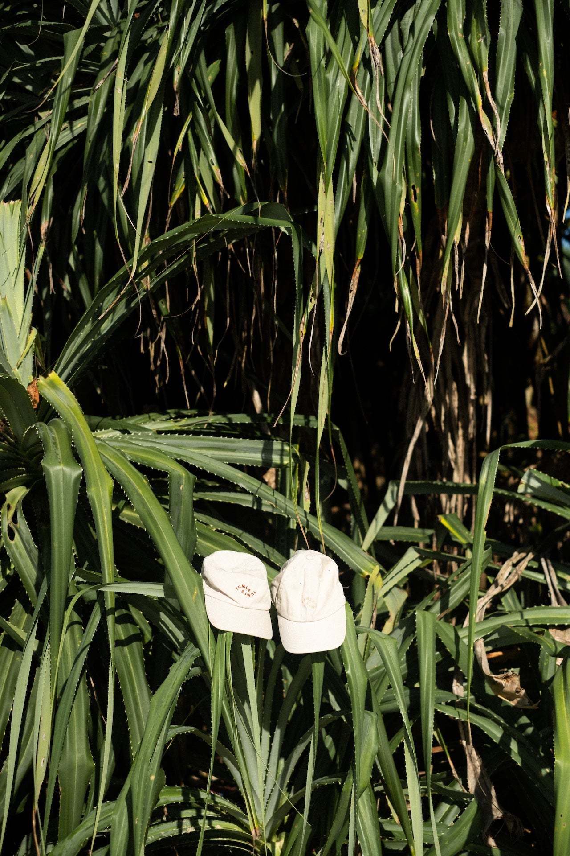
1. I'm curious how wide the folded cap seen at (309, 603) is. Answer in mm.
Roughly 165 millimeters.
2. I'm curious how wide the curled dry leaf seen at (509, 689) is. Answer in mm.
Roughly 77 millimeters.
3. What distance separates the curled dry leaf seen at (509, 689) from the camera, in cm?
Around 260.6 centimeters.
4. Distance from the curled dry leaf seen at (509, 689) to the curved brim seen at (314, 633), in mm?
Best guess: 686 millimeters.
